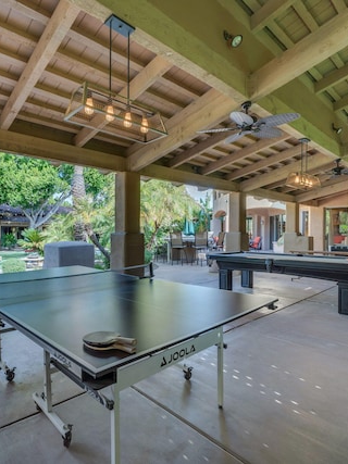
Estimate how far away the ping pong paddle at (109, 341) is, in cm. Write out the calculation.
Edges: (82, 339), (135, 343)
Physical size: about 25.8 cm
Size in pixels = sqrt((135 - 82)^2 + (343 - 339)^2) = 53 px
Focal length: about 300 px
Distance = focal length * physical size / size in pixels = 300 * 25.8 / 53 = 146.0 cm
